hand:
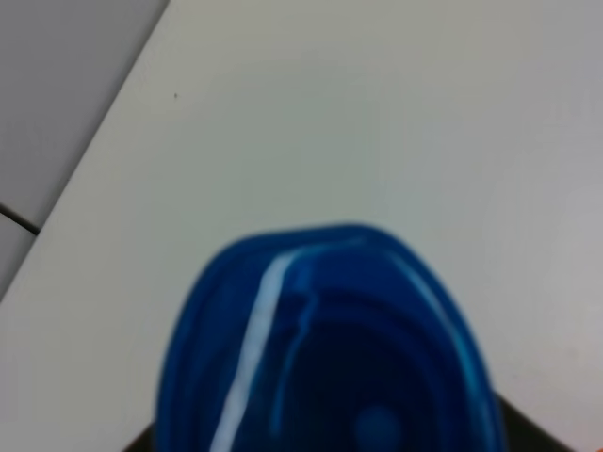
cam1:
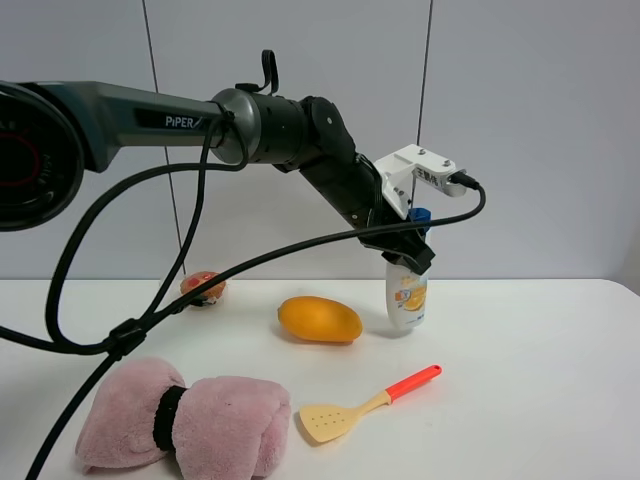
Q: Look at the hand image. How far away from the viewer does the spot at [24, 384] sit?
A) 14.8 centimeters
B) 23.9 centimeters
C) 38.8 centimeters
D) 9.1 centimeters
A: B) 23.9 centimeters
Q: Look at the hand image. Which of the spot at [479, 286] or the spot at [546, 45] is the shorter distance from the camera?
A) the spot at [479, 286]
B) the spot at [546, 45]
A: A) the spot at [479, 286]
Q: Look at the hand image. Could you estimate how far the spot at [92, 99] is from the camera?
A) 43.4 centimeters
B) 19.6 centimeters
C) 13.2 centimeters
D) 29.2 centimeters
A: D) 29.2 centimeters
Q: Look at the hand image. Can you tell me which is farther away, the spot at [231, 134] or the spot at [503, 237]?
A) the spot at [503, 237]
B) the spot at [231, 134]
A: B) the spot at [231, 134]
